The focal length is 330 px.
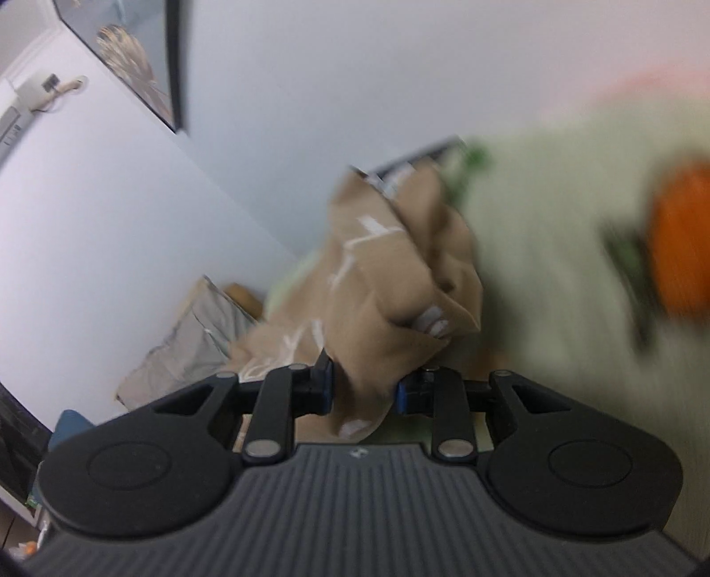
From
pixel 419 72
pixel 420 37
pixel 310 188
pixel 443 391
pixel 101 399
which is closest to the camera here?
pixel 443 391

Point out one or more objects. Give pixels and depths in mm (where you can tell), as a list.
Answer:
- grey pillow (187, 346): 1174 mm
- tan garment (391, 284)

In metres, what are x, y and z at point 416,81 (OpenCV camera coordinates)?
(0.062, -0.216, 0.320)

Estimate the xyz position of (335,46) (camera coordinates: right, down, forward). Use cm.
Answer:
(-3.2, -28.0, 33.3)

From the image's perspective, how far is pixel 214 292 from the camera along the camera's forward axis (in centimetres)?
127.1

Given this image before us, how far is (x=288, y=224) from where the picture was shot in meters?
1.125

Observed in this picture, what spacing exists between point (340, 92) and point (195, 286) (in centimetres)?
114.8

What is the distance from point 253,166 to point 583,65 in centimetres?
82.8

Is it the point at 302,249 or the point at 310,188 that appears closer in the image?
the point at 310,188

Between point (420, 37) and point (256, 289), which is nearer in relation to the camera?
point (420, 37)

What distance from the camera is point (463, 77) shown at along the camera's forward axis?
27.8 cm

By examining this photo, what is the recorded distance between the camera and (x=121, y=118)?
110.2cm

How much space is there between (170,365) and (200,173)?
0.830 metres

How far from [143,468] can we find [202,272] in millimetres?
1408

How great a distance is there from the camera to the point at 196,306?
4.119ft

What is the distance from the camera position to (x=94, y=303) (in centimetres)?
108.7

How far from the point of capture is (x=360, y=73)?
0.356 m

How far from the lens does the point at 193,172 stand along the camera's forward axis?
4.181 ft
